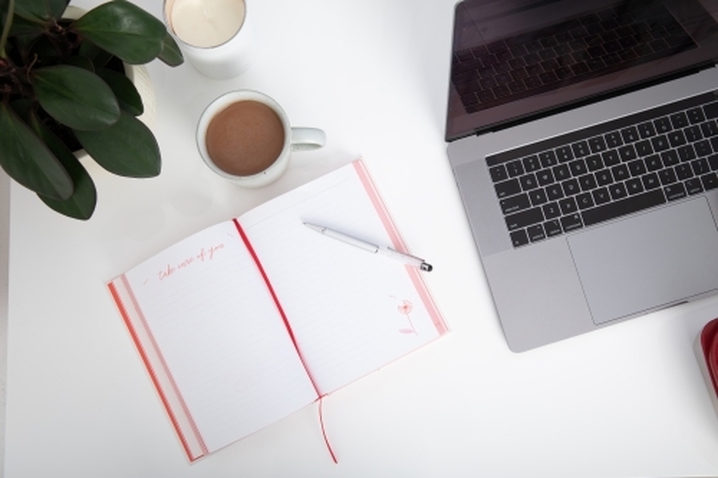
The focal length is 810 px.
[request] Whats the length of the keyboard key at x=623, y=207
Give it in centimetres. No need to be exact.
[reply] 9 cm.
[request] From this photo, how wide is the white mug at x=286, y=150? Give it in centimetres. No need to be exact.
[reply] 13 cm.
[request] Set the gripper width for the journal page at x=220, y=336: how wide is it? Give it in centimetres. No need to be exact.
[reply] 14 cm.
